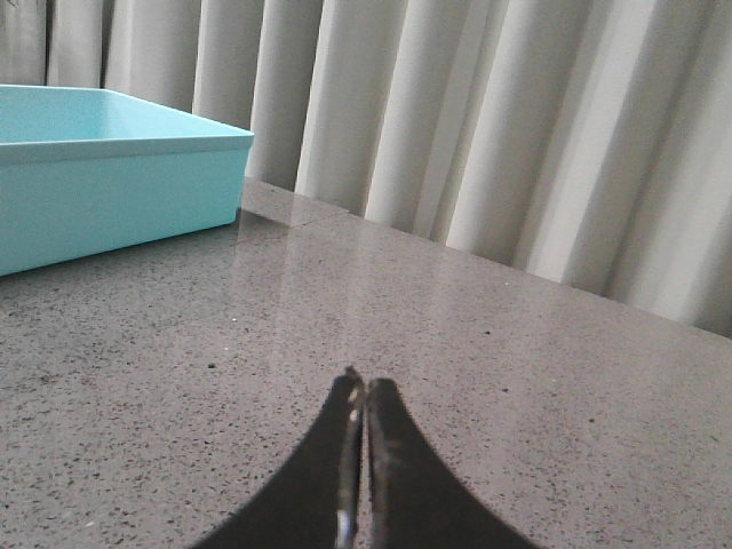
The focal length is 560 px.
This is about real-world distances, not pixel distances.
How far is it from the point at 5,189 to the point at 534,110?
0.522 m

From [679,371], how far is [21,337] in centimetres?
50.1

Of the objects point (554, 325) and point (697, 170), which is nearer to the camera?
point (554, 325)

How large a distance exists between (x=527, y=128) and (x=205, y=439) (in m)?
0.509

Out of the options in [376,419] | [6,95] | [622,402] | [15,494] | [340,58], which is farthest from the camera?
[340,58]

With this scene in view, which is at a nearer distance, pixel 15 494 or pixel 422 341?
pixel 15 494

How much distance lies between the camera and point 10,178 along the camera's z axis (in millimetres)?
386

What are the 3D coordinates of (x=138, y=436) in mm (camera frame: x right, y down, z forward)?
(-118, 89, 289)

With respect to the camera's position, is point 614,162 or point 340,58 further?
point 340,58

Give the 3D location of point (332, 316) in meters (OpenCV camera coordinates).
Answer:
(-0.031, 0.044, 0.457)

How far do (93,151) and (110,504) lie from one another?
0.285 m

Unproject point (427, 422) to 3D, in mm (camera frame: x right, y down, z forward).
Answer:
(35, 99, 345)

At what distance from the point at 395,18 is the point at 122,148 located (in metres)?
0.401

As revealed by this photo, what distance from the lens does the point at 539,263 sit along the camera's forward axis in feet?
2.225

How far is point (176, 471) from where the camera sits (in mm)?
271

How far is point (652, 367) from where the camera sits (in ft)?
1.577

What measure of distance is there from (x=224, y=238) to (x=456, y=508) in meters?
0.537

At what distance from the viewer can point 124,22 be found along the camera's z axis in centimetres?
87.5

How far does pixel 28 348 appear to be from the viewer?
0.341 m

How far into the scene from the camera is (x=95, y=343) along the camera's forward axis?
35.8 cm

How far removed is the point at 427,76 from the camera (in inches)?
26.72

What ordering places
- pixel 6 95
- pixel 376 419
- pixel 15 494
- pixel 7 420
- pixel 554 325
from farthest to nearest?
pixel 6 95
pixel 554 325
pixel 7 420
pixel 15 494
pixel 376 419

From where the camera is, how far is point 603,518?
296 millimetres
